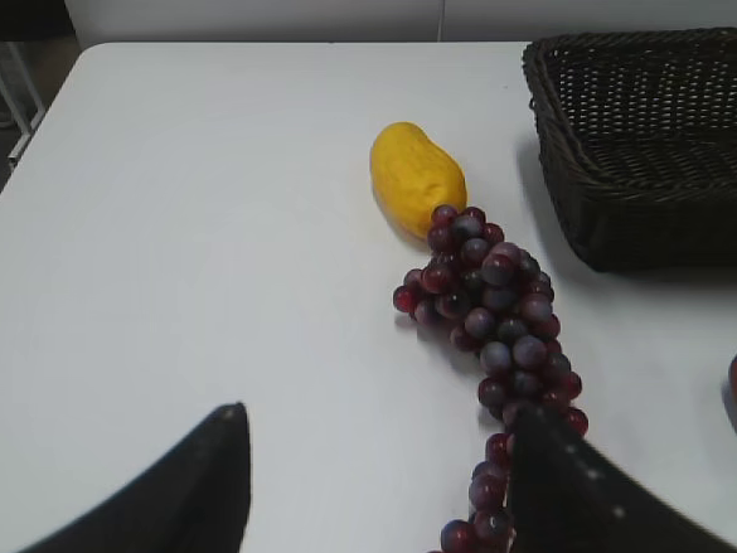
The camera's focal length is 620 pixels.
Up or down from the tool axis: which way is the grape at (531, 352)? Down
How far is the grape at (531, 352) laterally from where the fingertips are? Right 3.3 inches
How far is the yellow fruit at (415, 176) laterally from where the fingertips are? Right 1.2 inches
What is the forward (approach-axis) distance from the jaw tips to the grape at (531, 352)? 7.8 inches
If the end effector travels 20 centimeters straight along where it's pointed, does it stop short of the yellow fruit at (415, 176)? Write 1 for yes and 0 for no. 1
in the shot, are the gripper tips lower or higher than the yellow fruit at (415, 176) Lower
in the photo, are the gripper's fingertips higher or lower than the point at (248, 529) Higher
